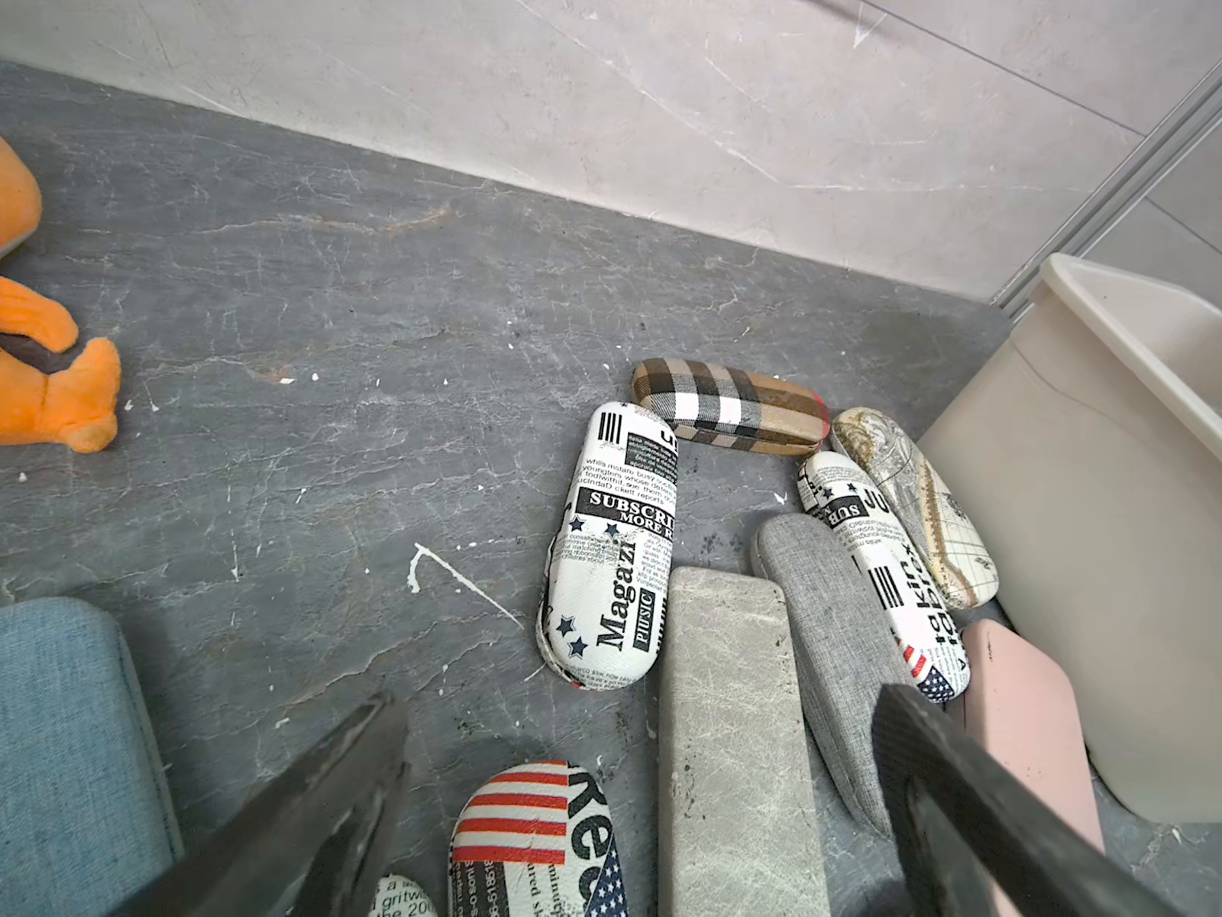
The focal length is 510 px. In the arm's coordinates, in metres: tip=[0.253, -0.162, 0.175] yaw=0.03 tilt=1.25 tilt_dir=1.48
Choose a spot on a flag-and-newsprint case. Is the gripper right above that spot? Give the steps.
Flag-and-newsprint case: at (524, 832)
Spot straight below the gripper: (529, 838)
Gap right in the image ≈ -0.002 m
Gap up in the image ≈ 0.001 m
Image right, in the arm's axes = (cos(yaw), sin(yaw)) = (cos(0.03), sin(0.03)) = (1.000, 0.030)
Image up, in the arm's axes = (-sin(yaw), cos(yaw)) = (-0.030, 1.000)
Move = gap right × image right + gap up × image up = -0.002 × (1.000, 0.030) + 0.001 × (-0.030, 1.000) = (-0.002, 0.001) m
Goal = tip + move = (0.253, -0.162) + (-0.002, 0.001) = (0.251, -0.161) m
Length of the move = √((-0.002)² + 0.001²) = 0.002 m
Lined up (within 0.02 m)? 0.002 < 0.02, so yes
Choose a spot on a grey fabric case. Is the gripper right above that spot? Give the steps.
Grey fabric case: at (825, 636)
Spot straight below the gripper: (529, 838)
Gap right in the image ≈ 0.145 m
Gap up in the image ≈ 0.088 m
Image right, in the arm's axes = (cos(yaw), sin(yaw)) = (cos(0.03), sin(0.03)) = (1.000, 0.030)
Image up, in the arm's axes = (-sin(yaw), cos(yaw)) = (-0.030, 1.000)
Move = gap right × image right + gap up × image up = 0.145 × (1.000, 0.030) + 0.088 × (-0.030, 1.000) = (0.142, 0.092) m
Goal = tip + move = (0.253, -0.162) + (0.142, 0.092) = (0.395, -0.070) m
Length of the move = √(0.142² + 0.092²) = 0.169 m
Lined up (within 0.02 m)? 0.169 ≥ 0.02, so no
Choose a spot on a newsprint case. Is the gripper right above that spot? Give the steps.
Newsprint case: at (614, 548)
Spot straight below the gripper: (529, 838)
Gap right in the image ≈ 0.026 m
Gap up in the image ≈ 0.115 m
Image right, in the arm's axes = (cos(yaw), sin(yaw)) = (cos(0.03), sin(0.03)) = (1.000, 0.030)
Image up, in the arm's axes = (-sin(yaw), cos(yaw)) = (-0.030, 1.000)
Move = gap right × image right + gap up × image up = 0.026 × (1.000, 0.030) + 0.115 × (-0.030, 1.000) = (0.023, 0.116) m
Goal = tip + move = (0.253, -0.162) + (0.023, 0.116) = (0.276, -0.046) m
Length of the move = √(0.023² + 0.116²) = 0.118 m
Lined up (within 0.02 m)? 0.118 ≥ 0.02, so no
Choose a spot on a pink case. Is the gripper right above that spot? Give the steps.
Pink case: at (1023, 714)
Spot straight below the gripper: (529, 838)
Gap right in the image ≈ 0.270 m
Gap up in the image ≈ 0.064 m
Image right, in the arm's axes = (cos(yaw), sin(yaw)) = (cos(0.03), sin(0.03)) = (1.000, 0.030)
Image up, in the arm's axes = (-sin(yaw), cos(yaw)) = (-0.030, 1.000)
Move = gap right × image right + gap up × image up = 0.270 × (1.000, 0.030) + 0.064 × (-0.030, 1.000) = (0.268, 0.072) m
Goal = tip + move = (0.253, -0.162) + (0.268, 0.072) = (0.521, -0.090) m
Length of the move = √(0.268² + 0.072²) = 0.278 m
Lined up (within 0.02 m)? 0.278 ≥ 0.02, so no
